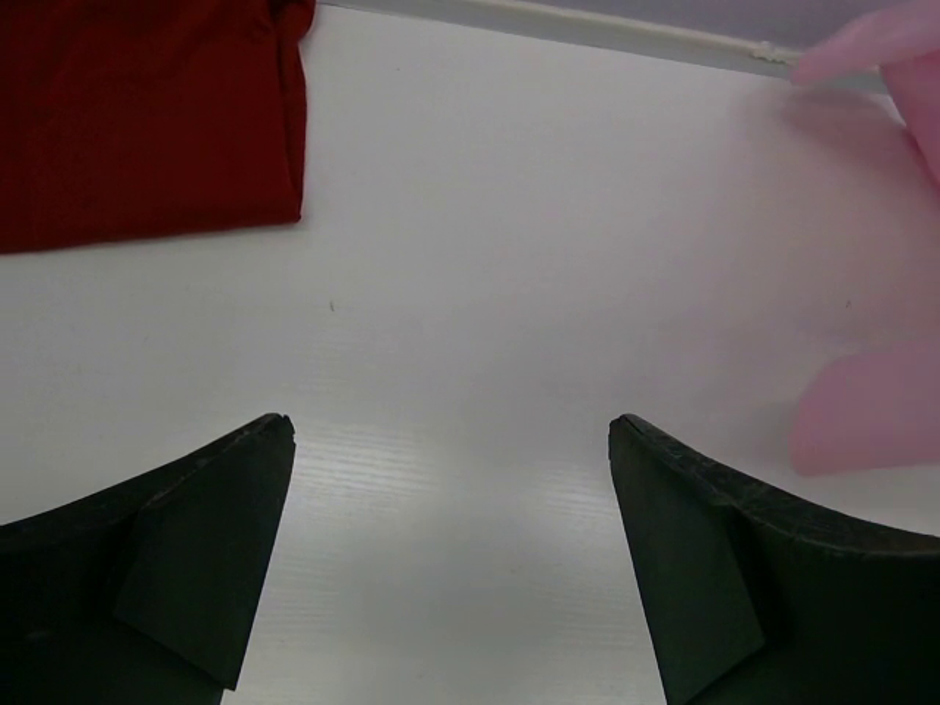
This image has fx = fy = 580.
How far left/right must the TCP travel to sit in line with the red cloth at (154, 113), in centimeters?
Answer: left: 20.1
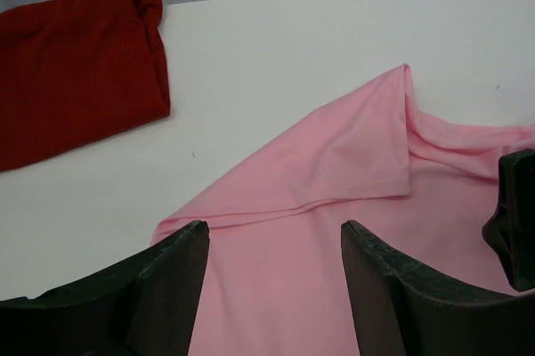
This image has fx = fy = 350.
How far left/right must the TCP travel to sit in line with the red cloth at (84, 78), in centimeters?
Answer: left: 24.4
